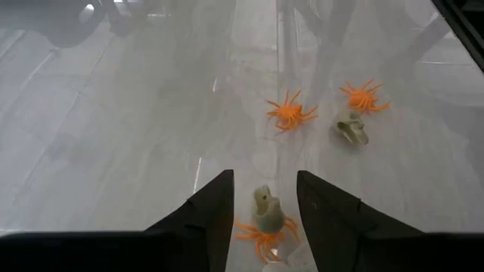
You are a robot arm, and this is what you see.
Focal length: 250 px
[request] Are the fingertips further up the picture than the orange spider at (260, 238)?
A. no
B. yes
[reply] B.
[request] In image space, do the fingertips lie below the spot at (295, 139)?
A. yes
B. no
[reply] A.
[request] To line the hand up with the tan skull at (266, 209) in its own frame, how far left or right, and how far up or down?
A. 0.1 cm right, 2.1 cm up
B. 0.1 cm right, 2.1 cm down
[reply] B.
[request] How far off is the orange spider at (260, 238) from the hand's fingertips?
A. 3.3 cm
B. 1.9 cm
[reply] A.
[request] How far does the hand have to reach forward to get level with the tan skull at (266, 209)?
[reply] 0.7 cm
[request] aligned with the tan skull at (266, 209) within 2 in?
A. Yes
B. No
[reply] A.
